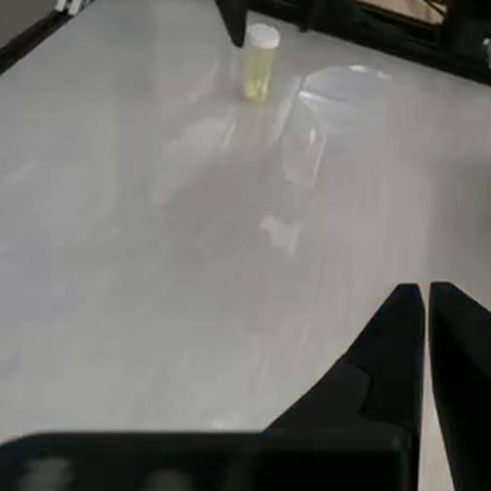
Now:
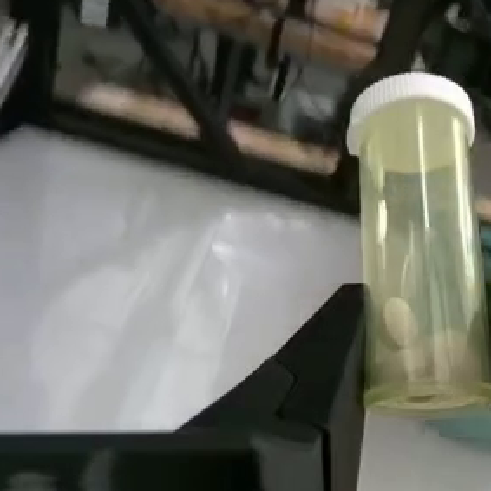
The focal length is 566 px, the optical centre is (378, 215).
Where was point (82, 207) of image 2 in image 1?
[192, 57]
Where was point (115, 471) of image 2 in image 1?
on the gripper
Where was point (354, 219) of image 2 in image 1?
[459, 76]
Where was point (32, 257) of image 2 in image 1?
[152, 107]
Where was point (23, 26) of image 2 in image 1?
out of view
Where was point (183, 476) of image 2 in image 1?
on the gripper
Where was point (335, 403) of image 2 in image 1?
on the gripper
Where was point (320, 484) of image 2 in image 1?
on the gripper
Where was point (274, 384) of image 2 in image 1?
on the gripper
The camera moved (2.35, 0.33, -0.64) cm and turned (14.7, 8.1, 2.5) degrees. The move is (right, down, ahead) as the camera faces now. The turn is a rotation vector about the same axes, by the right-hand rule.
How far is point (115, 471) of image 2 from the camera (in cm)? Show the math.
Same point in image 1: it moves with the camera, so can't triangulate
Depth ≈ 3.5 cm
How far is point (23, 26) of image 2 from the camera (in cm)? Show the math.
Same point in image 1: out of view, so can't triangulate
Depth ≈ 54.5 cm
